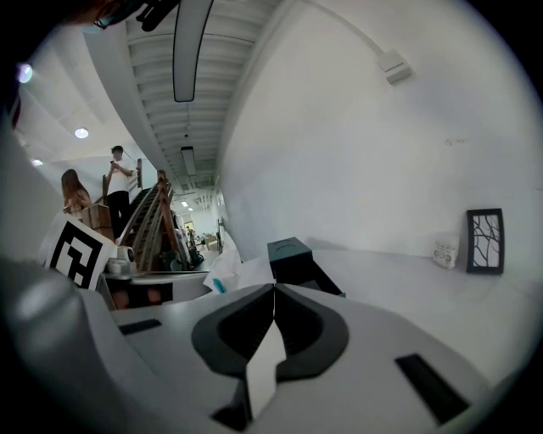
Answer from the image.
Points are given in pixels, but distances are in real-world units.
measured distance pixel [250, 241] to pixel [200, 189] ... 294 centimeters
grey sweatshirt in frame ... no
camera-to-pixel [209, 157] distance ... 255 centimeters
